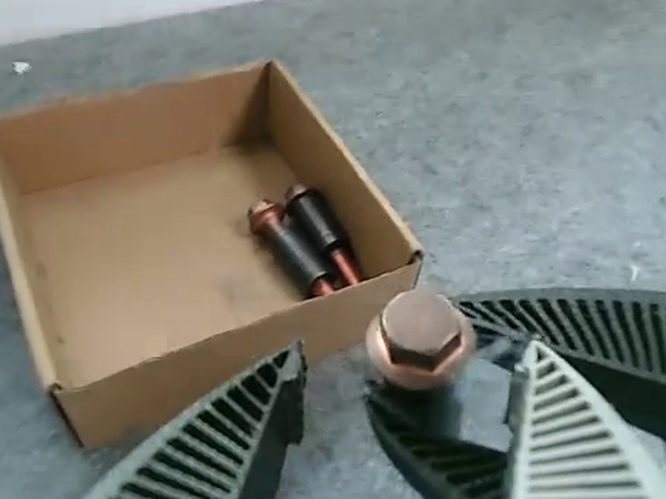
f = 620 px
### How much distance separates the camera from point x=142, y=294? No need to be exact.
11 inches

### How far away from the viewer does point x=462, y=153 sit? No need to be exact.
15 inches

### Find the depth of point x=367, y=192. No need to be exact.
11 inches

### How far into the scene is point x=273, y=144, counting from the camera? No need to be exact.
14 inches

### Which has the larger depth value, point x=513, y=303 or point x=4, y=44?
point x=4, y=44

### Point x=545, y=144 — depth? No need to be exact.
15 inches

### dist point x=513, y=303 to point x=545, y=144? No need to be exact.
11 inches

